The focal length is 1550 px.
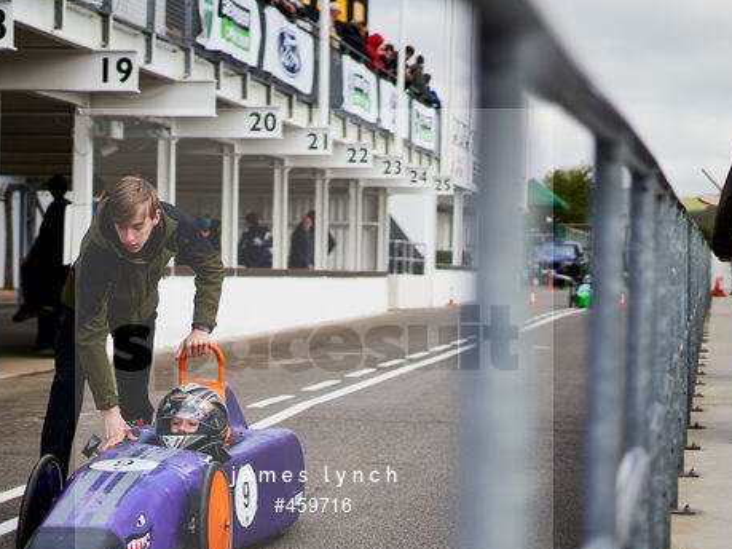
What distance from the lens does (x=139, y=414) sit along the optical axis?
6149 millimetres

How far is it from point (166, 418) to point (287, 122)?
22.6 meters

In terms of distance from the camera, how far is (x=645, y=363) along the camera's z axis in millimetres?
3427

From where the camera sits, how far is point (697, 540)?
19.8 ft

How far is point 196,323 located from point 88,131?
664 inches

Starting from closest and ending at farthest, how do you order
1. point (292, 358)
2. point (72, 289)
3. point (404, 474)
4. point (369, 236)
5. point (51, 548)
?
point (51, 548) < point (72, 289) < point (404, 474) < point (292, 358) < point (369, 236)

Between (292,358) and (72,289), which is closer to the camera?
(72,289)

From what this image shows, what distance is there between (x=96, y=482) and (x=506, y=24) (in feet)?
12.8

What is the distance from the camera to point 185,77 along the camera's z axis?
833 inches

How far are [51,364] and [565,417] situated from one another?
8.84 m

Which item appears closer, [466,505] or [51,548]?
[466,505]

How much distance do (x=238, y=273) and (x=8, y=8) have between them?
37.1 feet

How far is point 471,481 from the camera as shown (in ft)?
4.78

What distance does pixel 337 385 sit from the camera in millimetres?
15277

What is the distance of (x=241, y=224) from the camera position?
1833 inches

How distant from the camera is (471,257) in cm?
153

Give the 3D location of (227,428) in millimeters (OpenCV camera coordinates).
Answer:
(-528, 586, 5879)

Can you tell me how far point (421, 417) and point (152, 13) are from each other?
30.4 feet

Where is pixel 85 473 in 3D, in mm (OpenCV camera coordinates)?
(-951, 672, 5211)

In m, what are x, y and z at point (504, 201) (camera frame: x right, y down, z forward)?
(0.13, -0.07, 1.48)

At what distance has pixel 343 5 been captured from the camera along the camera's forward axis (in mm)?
46589

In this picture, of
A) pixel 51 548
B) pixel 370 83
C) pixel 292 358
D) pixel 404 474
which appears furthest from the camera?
pixel 370 83
